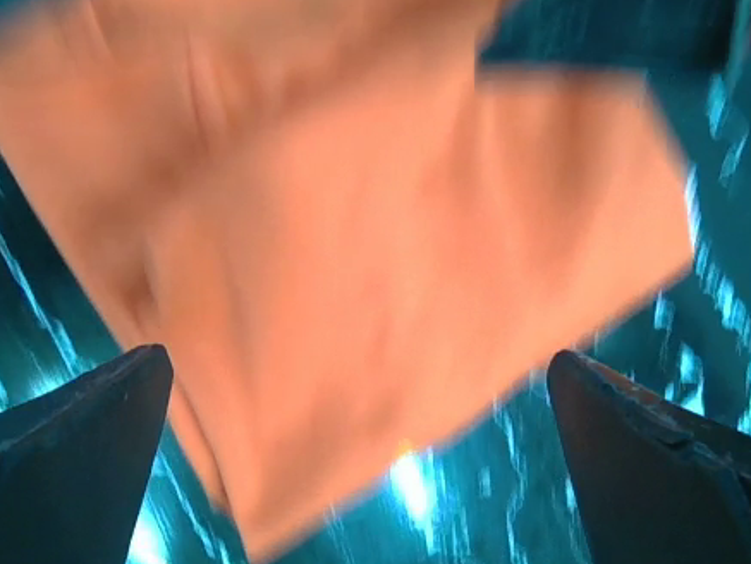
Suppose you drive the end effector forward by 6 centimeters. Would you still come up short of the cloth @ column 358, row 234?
Yes
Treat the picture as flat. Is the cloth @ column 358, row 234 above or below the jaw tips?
Above
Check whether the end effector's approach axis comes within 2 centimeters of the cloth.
No
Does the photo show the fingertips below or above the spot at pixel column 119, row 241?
Below
